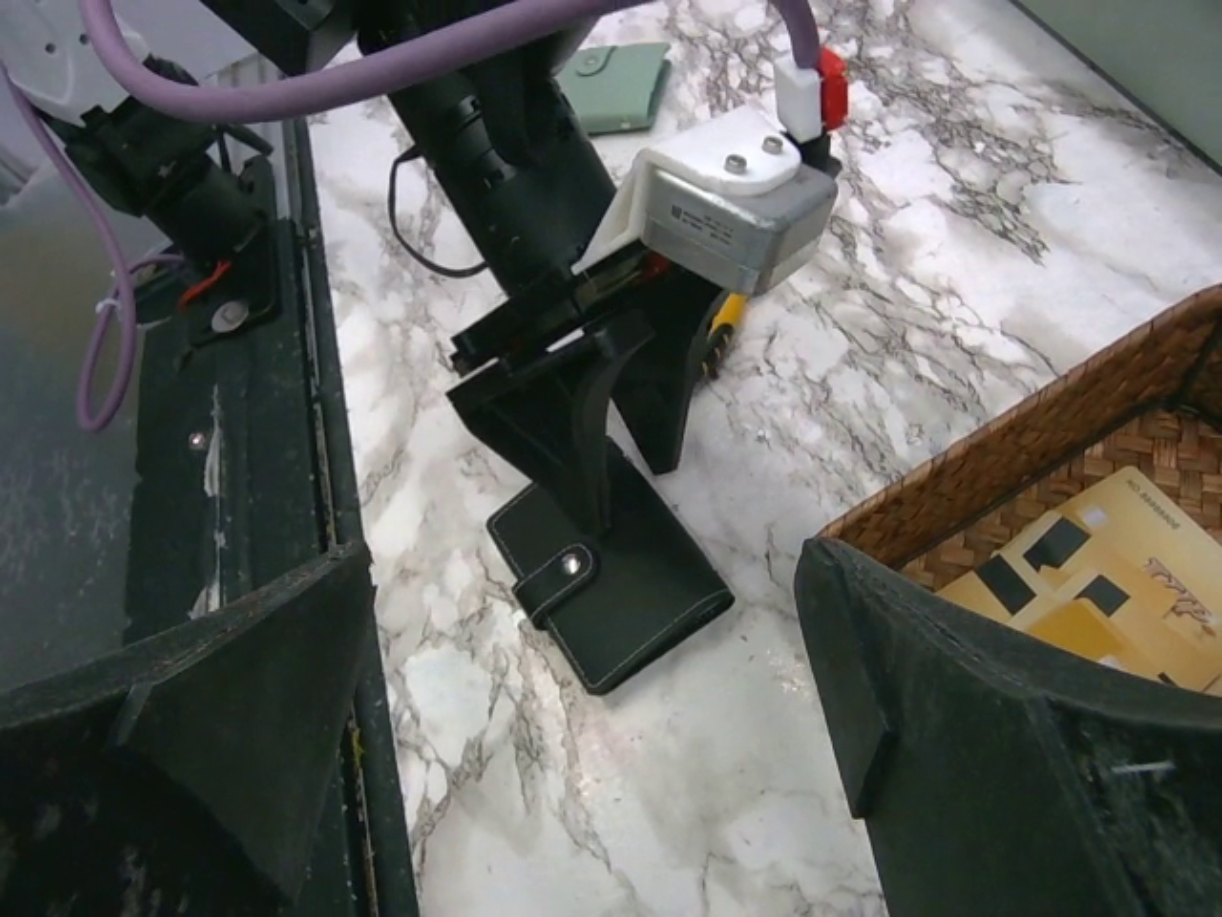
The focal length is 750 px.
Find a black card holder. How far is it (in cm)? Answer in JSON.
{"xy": [625, 593], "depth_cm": 32.5}
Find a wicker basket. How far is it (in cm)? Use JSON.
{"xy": [1138, 405], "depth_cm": 30.4}
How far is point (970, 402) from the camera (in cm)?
34.3
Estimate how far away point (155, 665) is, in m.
0.087
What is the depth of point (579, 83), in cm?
52.3
